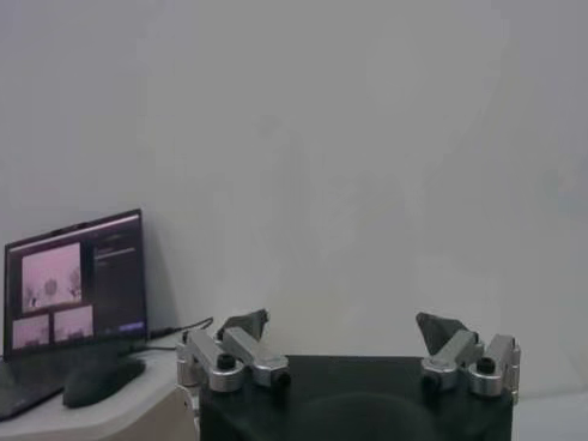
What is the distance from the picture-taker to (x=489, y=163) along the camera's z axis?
602mm

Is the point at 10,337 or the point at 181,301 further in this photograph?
the point at 10,337

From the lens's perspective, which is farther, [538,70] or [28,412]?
[538,70]

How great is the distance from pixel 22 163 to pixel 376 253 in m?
0.80

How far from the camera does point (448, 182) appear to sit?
0.62 metres

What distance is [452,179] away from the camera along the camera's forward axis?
24.46 inches

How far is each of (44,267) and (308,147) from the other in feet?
1.99

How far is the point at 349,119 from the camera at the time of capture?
67.3cm

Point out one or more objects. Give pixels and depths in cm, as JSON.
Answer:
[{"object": "laptop", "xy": [76, 288], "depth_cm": 82.0}]

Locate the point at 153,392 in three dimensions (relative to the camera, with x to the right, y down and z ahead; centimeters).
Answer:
(-16.8, 20.8, 49.1)

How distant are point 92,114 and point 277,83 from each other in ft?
1.33

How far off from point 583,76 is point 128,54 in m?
0.82

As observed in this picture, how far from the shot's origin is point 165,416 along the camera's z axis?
0.49 metres

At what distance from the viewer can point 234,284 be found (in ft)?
2.47

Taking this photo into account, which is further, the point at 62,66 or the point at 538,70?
the point at 62,66

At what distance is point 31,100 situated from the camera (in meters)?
0.90

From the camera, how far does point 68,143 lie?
86.9 cm

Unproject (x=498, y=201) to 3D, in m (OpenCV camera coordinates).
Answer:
(0.327, -0.030, 0.600)
